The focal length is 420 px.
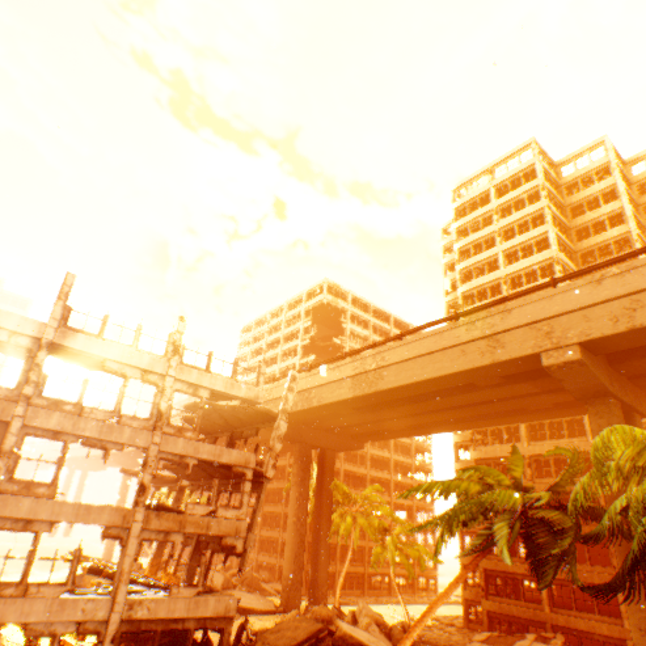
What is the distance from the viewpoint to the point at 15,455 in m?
13.7

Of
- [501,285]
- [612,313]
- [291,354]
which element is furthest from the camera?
[291,354]

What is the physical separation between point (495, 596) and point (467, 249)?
115 ft

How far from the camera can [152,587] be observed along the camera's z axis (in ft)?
57.7

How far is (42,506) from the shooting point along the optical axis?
13.6 meters

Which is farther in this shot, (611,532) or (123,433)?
(123,433)

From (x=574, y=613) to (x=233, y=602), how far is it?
26.7m

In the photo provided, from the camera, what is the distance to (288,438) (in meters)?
37.5

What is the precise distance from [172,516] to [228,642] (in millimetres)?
5725

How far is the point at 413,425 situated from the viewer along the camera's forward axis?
36.6 m

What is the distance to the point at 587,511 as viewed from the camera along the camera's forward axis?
15.5 m

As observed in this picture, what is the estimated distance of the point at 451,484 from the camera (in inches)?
624

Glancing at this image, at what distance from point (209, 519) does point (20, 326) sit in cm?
1078

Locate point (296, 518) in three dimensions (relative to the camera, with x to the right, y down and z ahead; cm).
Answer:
(-232, 1676, 3489)

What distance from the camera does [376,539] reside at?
37.5 metres

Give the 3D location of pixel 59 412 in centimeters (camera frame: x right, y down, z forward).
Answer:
(-988, 338, 1489)

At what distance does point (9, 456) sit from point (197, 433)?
277 inches

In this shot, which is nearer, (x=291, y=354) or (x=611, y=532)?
(x=611, y=532)

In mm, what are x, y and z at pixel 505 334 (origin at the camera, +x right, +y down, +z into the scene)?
(9257, 706, 22230)

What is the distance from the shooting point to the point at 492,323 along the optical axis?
22.9 meters

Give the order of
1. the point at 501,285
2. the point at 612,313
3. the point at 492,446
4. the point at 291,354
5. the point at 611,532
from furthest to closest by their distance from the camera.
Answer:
the point at 291,354 → the point at 501,285 → the point at 492,446 → the point at 612,313 → the point at 611,532

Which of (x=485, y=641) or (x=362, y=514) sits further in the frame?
(x=362, y=514)

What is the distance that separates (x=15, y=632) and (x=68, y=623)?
8700 millimetres
